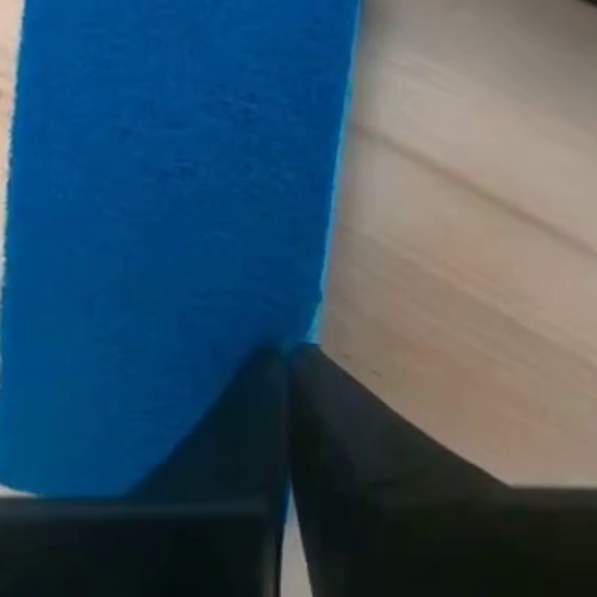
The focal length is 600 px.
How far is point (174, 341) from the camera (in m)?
0.116
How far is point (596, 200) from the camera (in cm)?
9.8
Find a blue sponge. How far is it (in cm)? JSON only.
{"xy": [182, 95], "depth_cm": 11.0}
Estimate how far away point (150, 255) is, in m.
0.115
